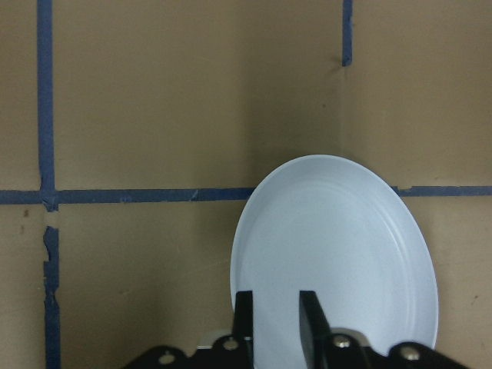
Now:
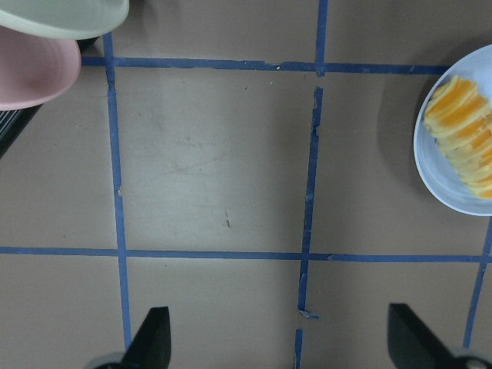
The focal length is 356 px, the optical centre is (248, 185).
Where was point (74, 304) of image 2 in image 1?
out of view
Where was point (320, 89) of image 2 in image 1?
[54, 231]
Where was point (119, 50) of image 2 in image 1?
out of view
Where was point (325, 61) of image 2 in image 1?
[57, 187]
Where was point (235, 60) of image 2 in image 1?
out of view
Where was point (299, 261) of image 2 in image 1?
out of view
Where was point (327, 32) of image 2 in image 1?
[57, 147]
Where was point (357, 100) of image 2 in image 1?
[117, 243]
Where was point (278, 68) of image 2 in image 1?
out of view
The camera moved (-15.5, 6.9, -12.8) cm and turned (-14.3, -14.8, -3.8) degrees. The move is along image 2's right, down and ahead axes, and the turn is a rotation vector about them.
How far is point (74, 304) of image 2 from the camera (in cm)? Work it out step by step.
In image 1: out of view, so can't triangulate
Estimated depth ~ 49.0 cm
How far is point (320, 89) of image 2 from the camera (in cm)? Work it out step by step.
In image 1: (54, 231)
Lens distortion: small
Without the rotation = (54, 231) rotated by (14.3, 14.8, 3.8) degrees = (161, 132)
Shift in x = 161 - 320 = -159 px
Pixels from centre = 161 - 248 = -87 px
Depth = (focal length * move right - pixels from centre * move ahead) / shift = (356 * (-15.5) - (-87) * (-12.8)) / (-159) = (-5518 - 1113.6) / (-159) = -6631.6 / (-159) = 41.7 cm
